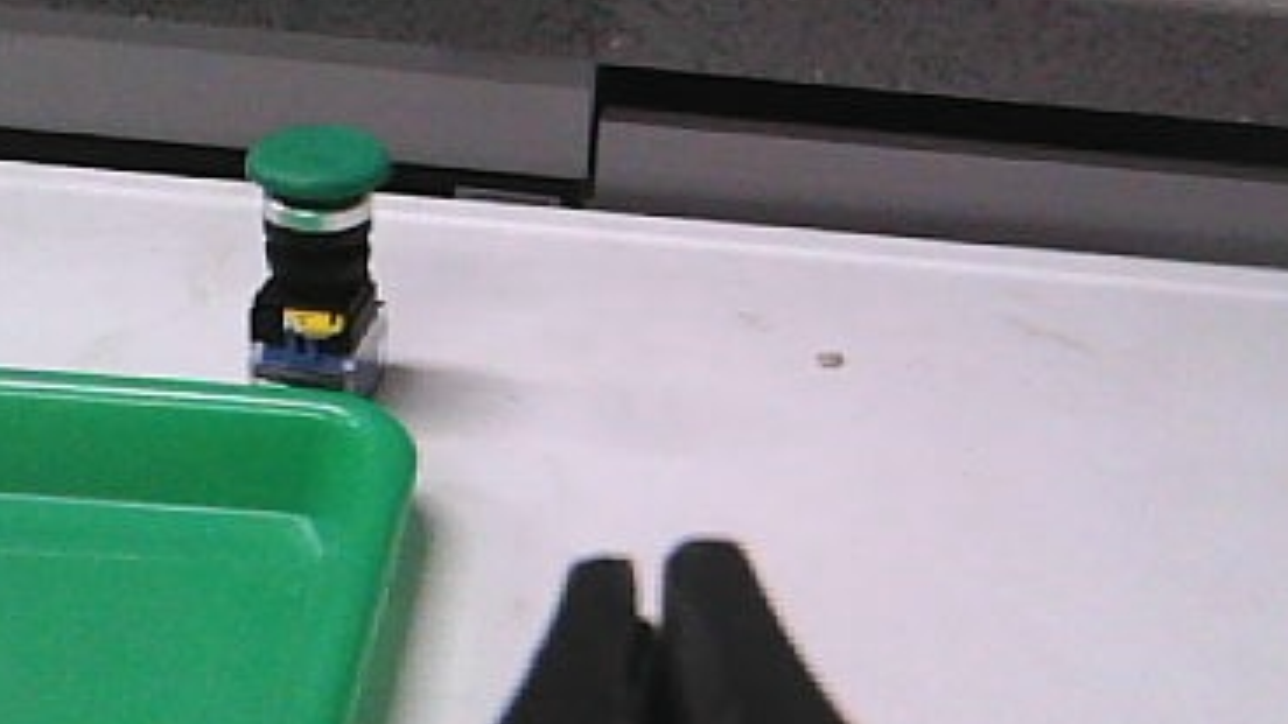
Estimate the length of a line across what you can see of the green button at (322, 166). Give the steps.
Actual size ≈ 3.8 cm
Opposite edges: (246, 166), (390, 166)
Size in the image = 390 - 246 = 144 px
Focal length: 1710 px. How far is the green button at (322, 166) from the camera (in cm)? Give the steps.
Depth = focal length * actual size / size in the image = 1710 * 3.8 / 144 = 45.1 cm
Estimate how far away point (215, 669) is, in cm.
39.4
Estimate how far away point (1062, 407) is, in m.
0.525
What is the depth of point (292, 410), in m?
0.445
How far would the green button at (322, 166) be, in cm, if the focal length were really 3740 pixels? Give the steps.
Depth = focal length * actual size / size in the image = 3740 * 3.8 / 144 = 98.7 cm
